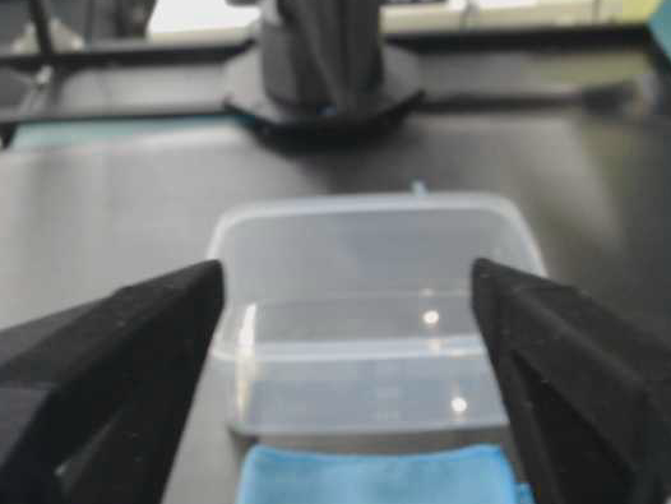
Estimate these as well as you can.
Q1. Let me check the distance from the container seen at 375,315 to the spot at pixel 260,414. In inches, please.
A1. Somewhere around 5.0 in.

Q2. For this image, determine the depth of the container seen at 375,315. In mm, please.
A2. 567 mm from the camera.

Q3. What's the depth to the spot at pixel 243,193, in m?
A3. Depth: 0.695 m.

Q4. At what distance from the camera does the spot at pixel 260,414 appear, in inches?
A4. About 18.6 in.

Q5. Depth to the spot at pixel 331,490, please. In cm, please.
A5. Close to 43.1 cm.

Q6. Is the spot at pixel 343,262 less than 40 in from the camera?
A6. Yes.

